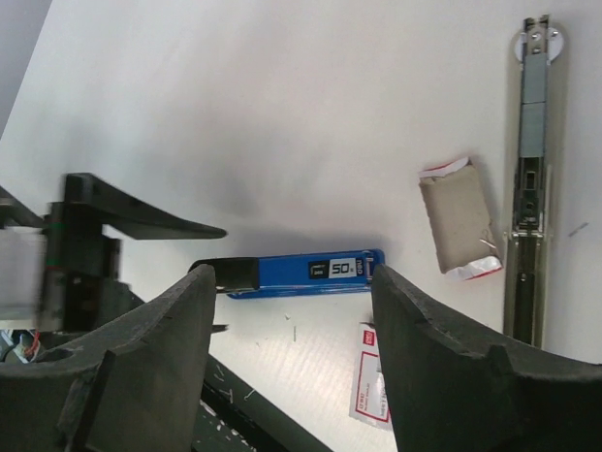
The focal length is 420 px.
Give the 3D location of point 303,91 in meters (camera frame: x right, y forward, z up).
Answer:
(0.002, 0.374, 0.121)

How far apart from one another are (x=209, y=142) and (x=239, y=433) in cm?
27.4

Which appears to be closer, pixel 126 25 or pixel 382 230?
pixel 382 230

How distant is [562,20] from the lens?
0.279m

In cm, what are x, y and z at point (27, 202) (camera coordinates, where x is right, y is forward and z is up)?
(-38.4, 57.7, 3.3)

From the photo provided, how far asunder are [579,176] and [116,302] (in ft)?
1.073

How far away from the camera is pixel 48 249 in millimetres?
250

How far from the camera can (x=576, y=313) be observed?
252 millimetres

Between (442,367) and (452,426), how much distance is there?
10mm

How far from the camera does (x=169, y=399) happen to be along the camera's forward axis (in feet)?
0.303

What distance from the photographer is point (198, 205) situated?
0.418 metres

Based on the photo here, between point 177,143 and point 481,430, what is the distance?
0.431 meters

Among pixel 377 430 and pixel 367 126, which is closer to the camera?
pixel 377 430

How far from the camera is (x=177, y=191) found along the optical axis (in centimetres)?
43.5

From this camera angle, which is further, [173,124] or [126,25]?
[126,25]

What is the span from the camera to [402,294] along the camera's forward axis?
11.1 cm

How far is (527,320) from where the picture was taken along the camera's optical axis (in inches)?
9.66

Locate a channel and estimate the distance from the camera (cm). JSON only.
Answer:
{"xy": [531, 167], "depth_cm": 25.2}
